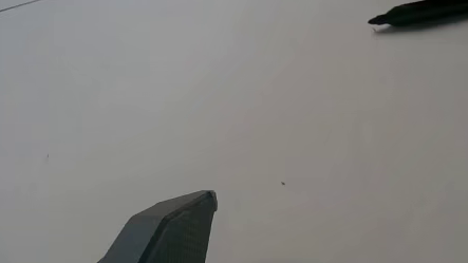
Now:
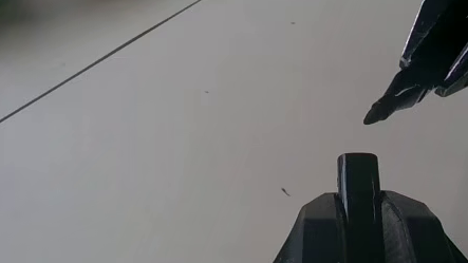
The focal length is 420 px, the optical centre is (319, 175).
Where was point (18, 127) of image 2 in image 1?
out of view
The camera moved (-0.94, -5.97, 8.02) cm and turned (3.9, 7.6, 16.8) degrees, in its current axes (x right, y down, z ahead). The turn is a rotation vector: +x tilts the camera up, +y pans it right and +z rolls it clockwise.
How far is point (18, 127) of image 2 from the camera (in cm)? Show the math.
In image 1: out of view, so can't triangulate
Estimated depth ≈ 16.4 cm
